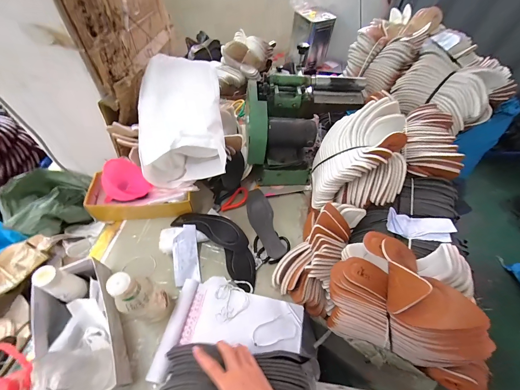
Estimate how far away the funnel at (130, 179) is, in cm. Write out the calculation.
Endpoints: (102, 186), (153, 186)
Physical span ≈ 14.8 cm
Span in the image = 153 - 102 = 51 px
Focal length ≈ 250 px
Distance = focal length × physical span / span in the image = 250 × 14.8 / 51 = 72.5 cm
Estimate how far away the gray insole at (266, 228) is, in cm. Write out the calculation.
Endpoints: (251, 190), (277, 259)
Physical span ≈ 22.2 cm
Span in the image = √((277 - 251)² + (259 - 190)²) = 74 px
Distance = focal length × physical span / span in the image = 250 × 22.2 / 74 = 75.0 cm
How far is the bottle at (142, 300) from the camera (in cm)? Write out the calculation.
Endpoints: (105, 287), (172, 303)
Physical span ≈ 14.1 cm
Span in the image = √((172 - 105)² + (303 - 287)²) = 69 px
Distance = focal length × physical span / span in the image = 250 × 14.1 / 69 = 51.1 cm
